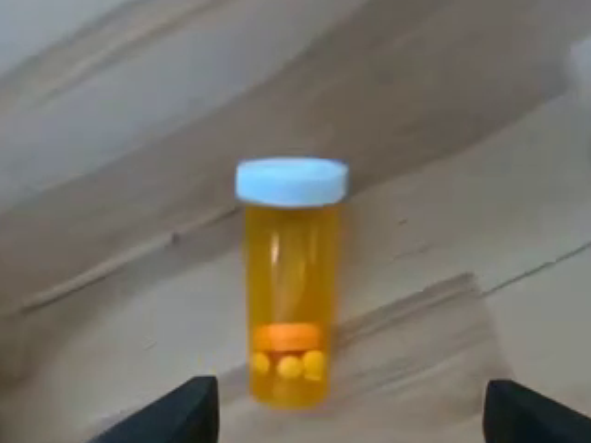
gripper aperture needed for the orange medicine bottle at pixel (x=290, y=189) (centimetres)? Reply in plain English.

The breadth of the orange medicine bottle at pixel (x=290, y=189) is about 2.3 cm.

how long is the orange medicine bottle at pixel (x=290, y=189)
Measure in centimetres. Reply in plain English.

Judging from the image, the orange medicine bottle at pixel (x=290, y=189) is about 6.6 cm long.

Give me the depth of the orange medicine bottle at pixel (x=290, y=189). Measure in centimetres. Reply in plain English.

Seen from the camera, the orange medicine bottle at pixel (x=290, y=189) lies at a depth of 14.0 cm.

